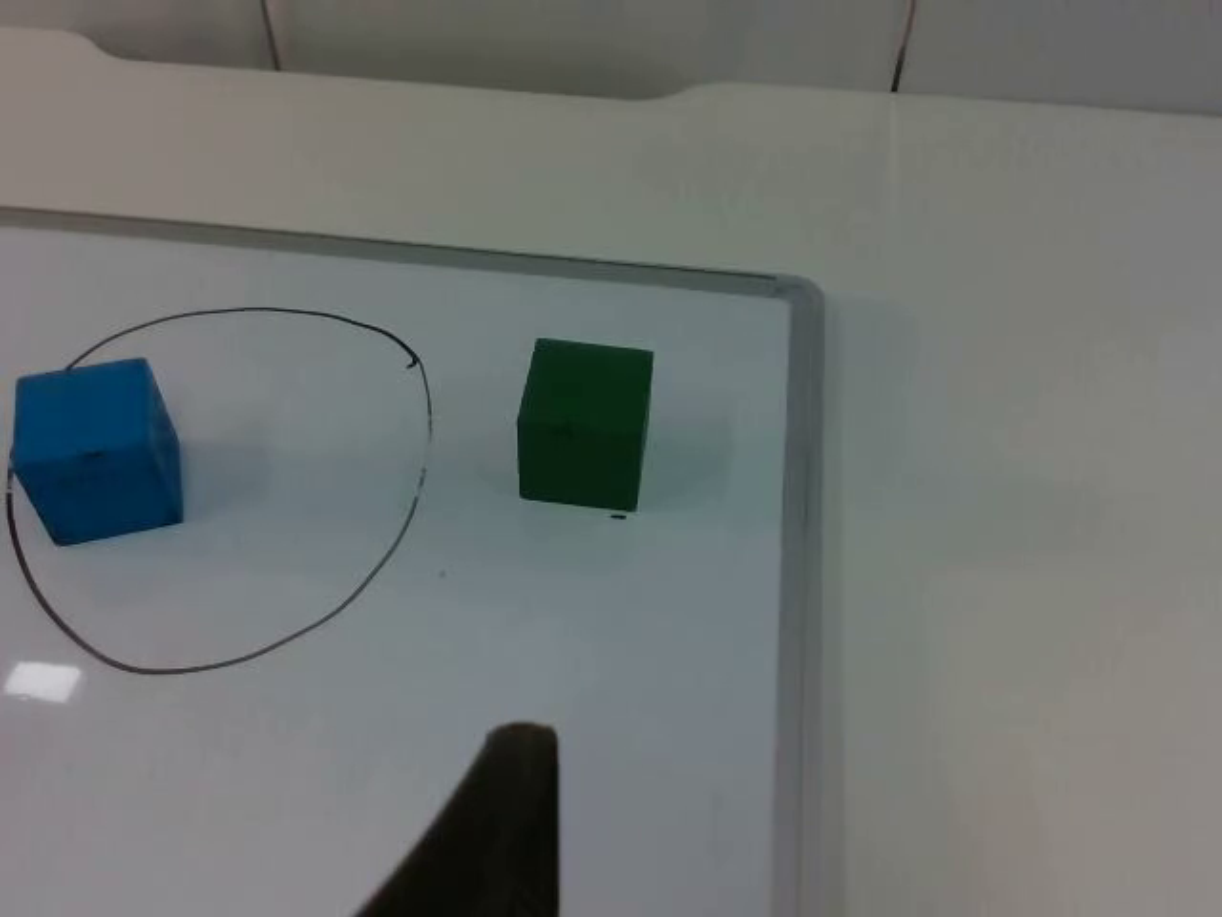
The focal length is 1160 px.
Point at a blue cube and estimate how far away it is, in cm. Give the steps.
Pixel: (96, 449)
Opposite edges: (77, 368), (110, 534)
Span in the image = √((110 - 77)² + (534 - 368)²) = 169 px
Real span ≈ 6.6 cm
Distance from the camera = focal length · real span / span in the image = 1160 · 6.6 / 169 = 45.3 cm
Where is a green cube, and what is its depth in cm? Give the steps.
Pixel: (583, 423)
Opposite edges: (573, 505), (591, 343)
Span in the image = √((591 - 573)² + (505 - 343)²) = 163 px
Real span ≈ 6.6 cm
Distance from the camera = focal length · real span / span in the image = 1160 · 6.6 / 163 = 47.0 cm
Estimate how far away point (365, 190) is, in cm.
63.6
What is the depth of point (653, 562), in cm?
46.3
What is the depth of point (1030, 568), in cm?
46.6
